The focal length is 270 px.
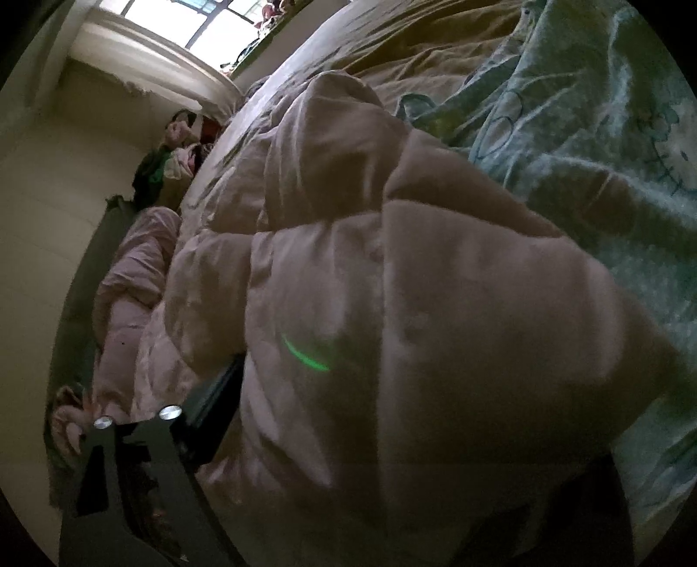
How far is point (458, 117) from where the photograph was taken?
136mm

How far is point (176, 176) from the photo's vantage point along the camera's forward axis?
4.527 feet

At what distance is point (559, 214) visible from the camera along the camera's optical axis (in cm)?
8.0

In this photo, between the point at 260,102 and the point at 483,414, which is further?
the point at 260,102

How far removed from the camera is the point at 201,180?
1.04 m

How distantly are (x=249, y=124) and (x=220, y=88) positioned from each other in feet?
5.28

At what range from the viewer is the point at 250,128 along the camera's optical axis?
0.60 metres

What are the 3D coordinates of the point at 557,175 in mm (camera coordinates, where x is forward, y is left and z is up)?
(79, -89, 47)

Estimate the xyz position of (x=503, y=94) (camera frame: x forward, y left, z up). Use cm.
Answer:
(10.6, -9.1, 11.2)

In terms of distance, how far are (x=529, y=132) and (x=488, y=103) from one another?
0.160ft

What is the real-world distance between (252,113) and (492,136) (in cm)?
94.5

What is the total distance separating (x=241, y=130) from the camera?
2.465ft

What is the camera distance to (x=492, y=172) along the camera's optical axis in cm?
10.1

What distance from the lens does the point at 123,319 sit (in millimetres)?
662

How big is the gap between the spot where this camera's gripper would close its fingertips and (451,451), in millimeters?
88

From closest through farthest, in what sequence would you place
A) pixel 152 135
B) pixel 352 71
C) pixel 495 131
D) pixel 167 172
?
1. pixel 495 131
2. pixel 352 71
3. pixel 167 172
4. pixel 152 135

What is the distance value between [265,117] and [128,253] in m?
0.75

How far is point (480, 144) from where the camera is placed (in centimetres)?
11.1

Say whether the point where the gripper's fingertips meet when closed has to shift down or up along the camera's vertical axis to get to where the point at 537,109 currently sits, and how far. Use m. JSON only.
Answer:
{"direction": "up", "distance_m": 0.129}

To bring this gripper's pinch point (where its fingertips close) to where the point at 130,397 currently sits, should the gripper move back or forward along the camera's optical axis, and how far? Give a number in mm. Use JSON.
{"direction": "forward", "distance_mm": 456}

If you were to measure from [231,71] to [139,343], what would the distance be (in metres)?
2.33

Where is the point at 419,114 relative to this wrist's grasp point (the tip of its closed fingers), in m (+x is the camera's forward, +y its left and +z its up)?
(0.021, -0.048, 0.154)

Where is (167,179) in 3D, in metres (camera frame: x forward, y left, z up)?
(1.359, 1.183, 0.706)

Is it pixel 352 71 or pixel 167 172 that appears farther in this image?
pixel 167 172

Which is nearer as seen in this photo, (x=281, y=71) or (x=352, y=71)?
(x=352, y=71)

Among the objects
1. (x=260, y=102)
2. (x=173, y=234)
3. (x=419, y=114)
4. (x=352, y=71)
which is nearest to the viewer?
(x=419, y=114)

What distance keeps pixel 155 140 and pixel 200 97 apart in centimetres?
71.9
